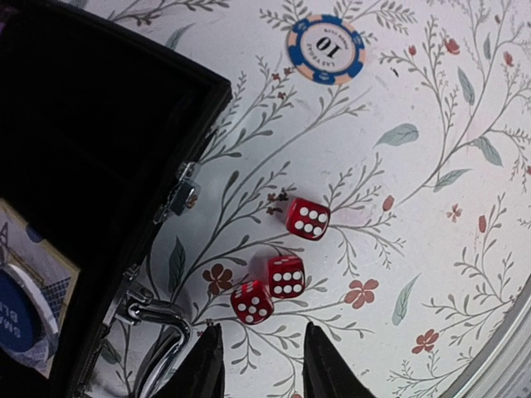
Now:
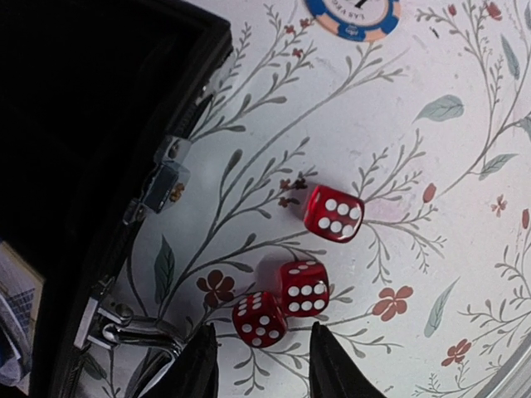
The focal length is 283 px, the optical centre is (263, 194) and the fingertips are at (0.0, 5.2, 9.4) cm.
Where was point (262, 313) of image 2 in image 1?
[253, 295]
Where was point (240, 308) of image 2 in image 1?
[236, 292]
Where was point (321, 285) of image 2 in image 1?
[298, 273]
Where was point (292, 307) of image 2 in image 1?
[276, 289]
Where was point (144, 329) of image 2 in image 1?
[161, 309]
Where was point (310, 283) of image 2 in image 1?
[290, 270]
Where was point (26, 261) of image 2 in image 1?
[65, 255]
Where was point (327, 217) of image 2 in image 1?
[301, 221]
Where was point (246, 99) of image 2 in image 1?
[242, 132]
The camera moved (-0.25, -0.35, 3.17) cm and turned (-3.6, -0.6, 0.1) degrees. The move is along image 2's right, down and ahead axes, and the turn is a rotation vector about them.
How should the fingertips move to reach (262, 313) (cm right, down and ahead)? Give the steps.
Match in image 1: (253, 295)
Lens distortion: small
With the camera's turn undone = (253, 295) rotated by (3.6, 0.6, -0.1) degrees = (256, 275)
Parallax in y = 275 - 313 = -38 px
Pixels from centre = 275 - 194 = 81 px
Depth = (focal length · move down - pixels from centre · move ahead) / parallax = (283 · (-0.35) - 81 · 3.17) / (-38) = (-99.05 - 256.77) / (-38) = -355.82 / (-38) = 9.4 cm
Right of the camera ≈ 0.0 cm
Down from the camera ≈ 4.2 cm
Offset = (right, down, depth) - fingertips = (0.0, 4.2, 9.4) - (0.0, 5.2, 9.4) = (0.0, -1.0, 0.0) cm
Would the fingertips close on that exact spot? yes
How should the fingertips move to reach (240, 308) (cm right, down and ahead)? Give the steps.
Match in image 1: (236, 292)
Lens distortion: small
With the camera's turn undone = (236, 292) rotated by (3.6, 0.6, -0.1) degrees = (240, 272)
Parallax in y = 272 - 308 = -36 px
Pixels from centre = 272 - 194 = 78 px
Depth = (focal length · move down - pixels from centre · move ahead) / parallax = (283 · (-0.35) - 78 · 3.17) / (-36) = (-99.05 - 247.26) / (-36) = -346.31 / (-36) = 9.6 cm
Right of the camera ≈ -0.8 cm
Down from the camera ≈ 4.1 cm
Offset = (right, down, depth) - fingertips = (-0.8, 4.1, 9.6) - (0.0, 5.2, 9.4) = (-0.8, -1.1, 0.2) cm
Would the fingertips close on that exact spot? maybe
